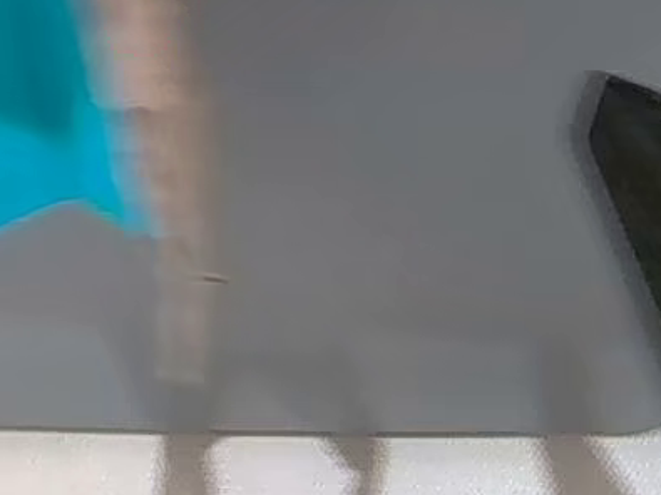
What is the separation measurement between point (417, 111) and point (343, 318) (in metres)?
0.081

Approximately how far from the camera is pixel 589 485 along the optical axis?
0.332 m

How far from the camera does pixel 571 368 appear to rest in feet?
1.000

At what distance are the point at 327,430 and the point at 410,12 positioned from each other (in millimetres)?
179

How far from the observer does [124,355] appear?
0.294 meters

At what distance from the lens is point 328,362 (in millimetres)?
301

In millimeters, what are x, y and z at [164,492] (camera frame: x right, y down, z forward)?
(-51, 73, 335)

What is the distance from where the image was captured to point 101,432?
0.340 m

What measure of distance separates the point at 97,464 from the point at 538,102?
0.627 ft

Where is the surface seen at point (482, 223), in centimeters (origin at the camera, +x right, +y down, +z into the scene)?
(3.1, -0.6, 24.9)

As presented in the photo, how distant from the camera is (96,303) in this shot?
0.269m

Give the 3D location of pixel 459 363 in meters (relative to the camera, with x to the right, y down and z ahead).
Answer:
(0.031, 0.029, 0.304)

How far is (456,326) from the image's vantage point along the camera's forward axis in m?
0.286

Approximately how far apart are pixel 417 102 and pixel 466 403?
133 millimetres

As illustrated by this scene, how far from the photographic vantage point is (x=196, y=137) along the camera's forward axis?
21.4 centimetres

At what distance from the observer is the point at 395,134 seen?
0.719 feet
